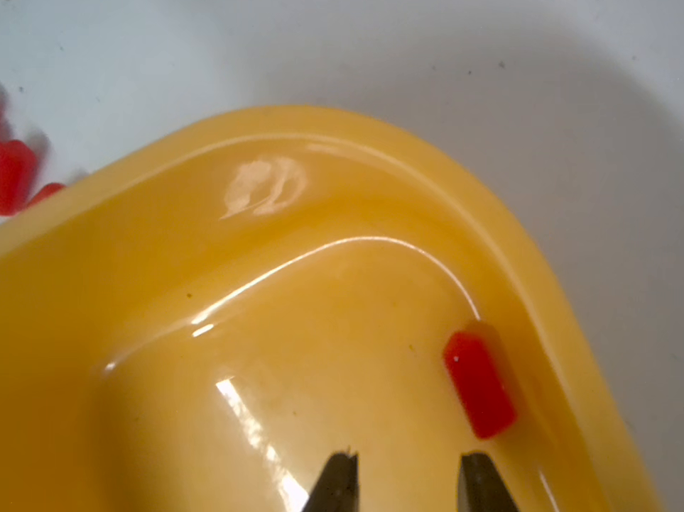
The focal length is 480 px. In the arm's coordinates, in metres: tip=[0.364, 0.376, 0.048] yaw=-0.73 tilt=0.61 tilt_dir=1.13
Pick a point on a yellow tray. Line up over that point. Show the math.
Yellow tray: pixel (57, 437)
Where the gripper would land: (425, 426)
Error right in the image: about -0.101 m
Error up in the image: about -0.004 m
Image right, in the arm's axes = (cos(yaw), sin(yaw)) = (cos(-0.73), sin(-0.73)) = (0.745, -0.667)
Image up, in the arm's axes = (-sin(yaw), cos(yaw)) = (0.667, 0.745)
Move = error right * image right + error up * image up = -0.101 * (0.745, -0.667) + (-0.004) * (0.667, 0.745) = (-0.078, 0.064) m
Goal = tip + move = (0.364, 0.376) + (-0.078, 0.064) = (0.286, 0.440) m
Length of the move = sqrt((-0.078)^2 + 0.064^2) = 0.101 m
Already lined up (within 0.02 m)? 0.101 >= 0.02, so no
